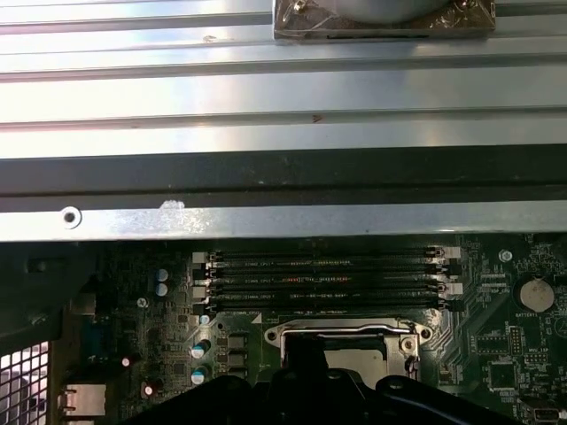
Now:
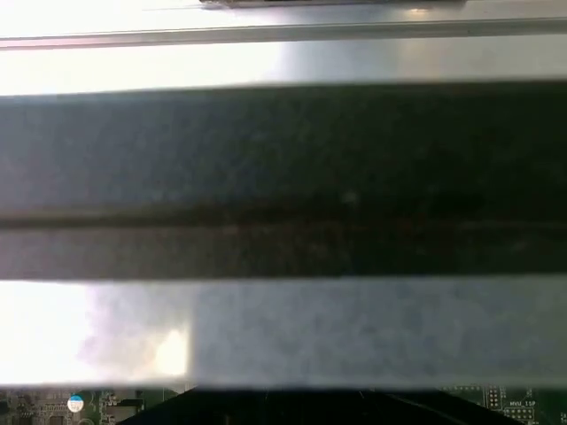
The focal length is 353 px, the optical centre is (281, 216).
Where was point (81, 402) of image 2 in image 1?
[202, 351]
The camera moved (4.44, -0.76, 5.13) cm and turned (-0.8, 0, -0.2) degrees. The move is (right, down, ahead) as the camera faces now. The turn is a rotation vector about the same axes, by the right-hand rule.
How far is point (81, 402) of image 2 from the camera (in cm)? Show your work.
Same point in image 1: (202, 351)
Lens distortion: small
With the camera's turn undone = (202, 351) rotated by (0.8, 0, 0.2) degrees = (202, 345)
Parallax in x = 202 - 81 = 121 px
Pixels from centre = 202 - 281 = -79 px
Depth = (focal length * move right - pixels from centre * move ahead) / parallax = (353 * 4.44 - (-79) * 5.13) / 121 = (1567.32 - (-405.27)) / 121 = 1972.59 / 121 = 16.3 cm
